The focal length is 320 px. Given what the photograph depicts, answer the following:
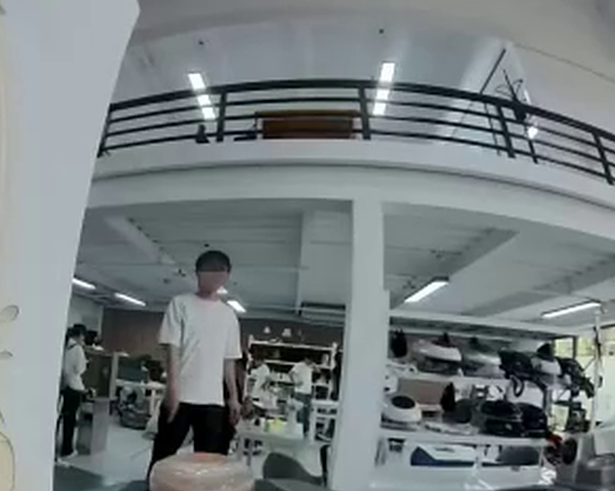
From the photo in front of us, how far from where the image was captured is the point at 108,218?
257.3 cm

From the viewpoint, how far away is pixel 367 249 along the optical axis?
2278 millimetres

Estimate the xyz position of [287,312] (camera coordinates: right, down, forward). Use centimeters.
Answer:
(-28.9, 105.4, 504.0)

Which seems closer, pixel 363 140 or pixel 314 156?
pixel 314 156

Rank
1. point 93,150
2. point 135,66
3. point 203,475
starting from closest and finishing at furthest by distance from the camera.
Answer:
point 203,475 < point 93,150 < point 135,66

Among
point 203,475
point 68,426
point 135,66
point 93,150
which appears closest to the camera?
point 203,475

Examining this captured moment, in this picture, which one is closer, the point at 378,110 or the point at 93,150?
the point at 93,150

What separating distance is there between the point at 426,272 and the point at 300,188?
8.435 ft

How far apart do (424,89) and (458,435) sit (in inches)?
113.70

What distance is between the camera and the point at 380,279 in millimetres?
2220

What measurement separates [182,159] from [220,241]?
4.198ft

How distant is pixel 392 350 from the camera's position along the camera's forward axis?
8.627 ft

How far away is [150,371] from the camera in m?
4.010

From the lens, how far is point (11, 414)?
0.816ft

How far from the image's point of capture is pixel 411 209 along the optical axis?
2.506 m

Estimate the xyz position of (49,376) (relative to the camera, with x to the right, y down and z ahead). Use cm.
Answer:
(-39.6, 19.2, 35.5)

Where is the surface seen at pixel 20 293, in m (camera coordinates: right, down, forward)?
(-0.366, 0.044, 0.299)

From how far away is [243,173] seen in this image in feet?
7.917

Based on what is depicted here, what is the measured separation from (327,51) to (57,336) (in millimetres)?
4902

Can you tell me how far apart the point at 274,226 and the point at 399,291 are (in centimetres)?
214.4

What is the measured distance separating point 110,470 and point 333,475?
2.152 m

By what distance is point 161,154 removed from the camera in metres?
2.410

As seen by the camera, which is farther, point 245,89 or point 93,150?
point 245,89
